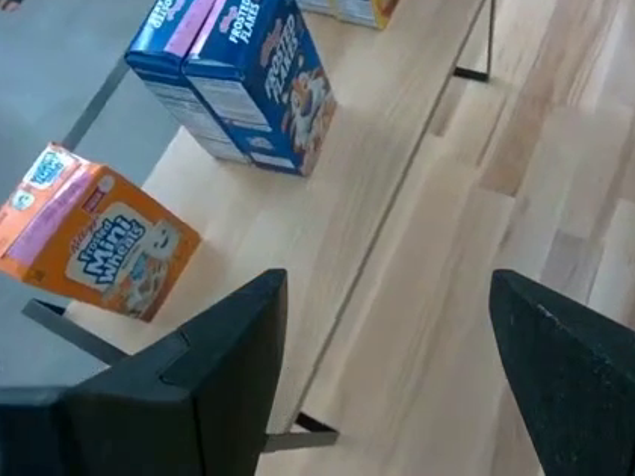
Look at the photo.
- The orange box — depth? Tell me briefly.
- Roughly 26.6 centimeters.
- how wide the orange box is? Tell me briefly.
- My estimate is 7.0 centimeters.
